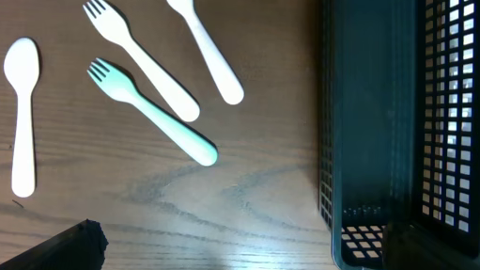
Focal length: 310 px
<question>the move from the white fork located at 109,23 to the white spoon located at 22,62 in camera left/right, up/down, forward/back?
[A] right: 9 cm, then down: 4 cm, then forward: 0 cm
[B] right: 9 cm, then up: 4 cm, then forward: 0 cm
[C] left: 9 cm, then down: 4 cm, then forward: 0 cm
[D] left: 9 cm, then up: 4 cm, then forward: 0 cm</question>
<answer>C</answer>
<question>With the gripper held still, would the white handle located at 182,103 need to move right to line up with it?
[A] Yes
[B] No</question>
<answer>A</answer>
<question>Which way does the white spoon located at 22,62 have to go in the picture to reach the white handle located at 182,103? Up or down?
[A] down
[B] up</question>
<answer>A</answer>
